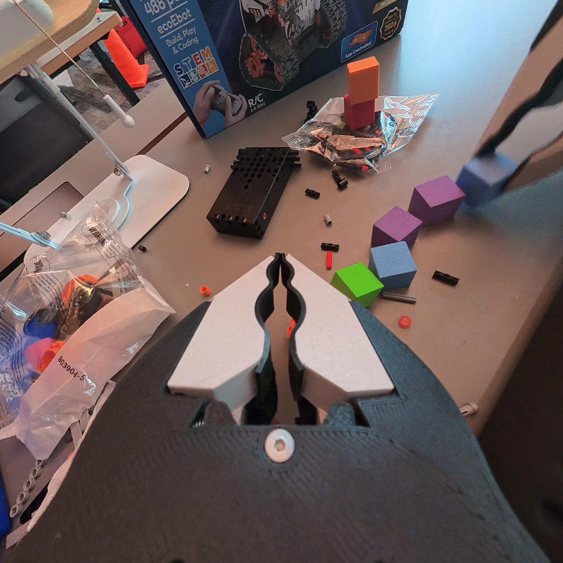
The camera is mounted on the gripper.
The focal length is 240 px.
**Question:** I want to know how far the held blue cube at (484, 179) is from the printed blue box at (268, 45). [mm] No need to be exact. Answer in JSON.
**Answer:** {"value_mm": 292}

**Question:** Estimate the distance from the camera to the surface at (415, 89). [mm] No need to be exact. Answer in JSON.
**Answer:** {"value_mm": 276}

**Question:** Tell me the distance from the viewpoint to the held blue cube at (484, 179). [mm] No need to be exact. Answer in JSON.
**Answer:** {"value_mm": 165}

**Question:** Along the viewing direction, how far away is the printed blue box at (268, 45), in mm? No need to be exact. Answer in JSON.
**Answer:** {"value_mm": 285}

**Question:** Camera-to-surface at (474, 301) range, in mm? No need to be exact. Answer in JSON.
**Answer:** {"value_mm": 165}

